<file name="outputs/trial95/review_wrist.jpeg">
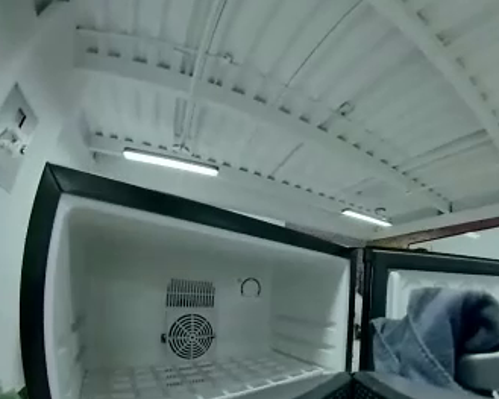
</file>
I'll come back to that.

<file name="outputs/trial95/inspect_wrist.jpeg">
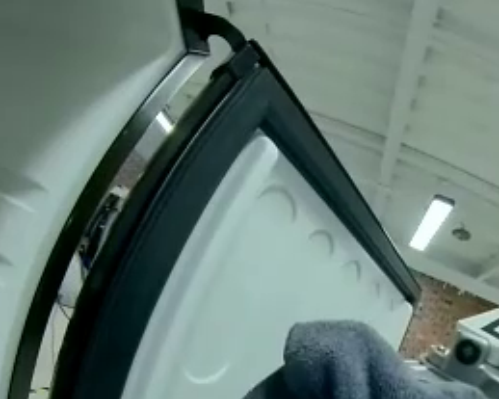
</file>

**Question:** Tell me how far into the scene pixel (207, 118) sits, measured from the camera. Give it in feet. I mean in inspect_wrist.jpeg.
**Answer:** 0.6

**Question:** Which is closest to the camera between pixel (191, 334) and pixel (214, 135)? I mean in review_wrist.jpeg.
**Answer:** pixel (191, 334)

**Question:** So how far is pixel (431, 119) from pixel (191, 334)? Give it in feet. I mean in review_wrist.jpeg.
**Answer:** 8.6

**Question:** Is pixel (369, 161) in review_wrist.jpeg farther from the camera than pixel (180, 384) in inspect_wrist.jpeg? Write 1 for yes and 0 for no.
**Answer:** 1

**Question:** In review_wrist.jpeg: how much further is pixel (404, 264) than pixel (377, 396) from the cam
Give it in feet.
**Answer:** 0.8

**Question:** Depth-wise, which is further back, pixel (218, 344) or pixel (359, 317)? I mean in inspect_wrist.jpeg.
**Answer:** pixel (359, 317)

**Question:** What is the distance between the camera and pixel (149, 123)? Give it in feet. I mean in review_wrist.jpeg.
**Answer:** 10.3

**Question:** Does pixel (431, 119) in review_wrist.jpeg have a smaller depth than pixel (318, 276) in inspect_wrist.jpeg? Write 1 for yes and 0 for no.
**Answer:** 0

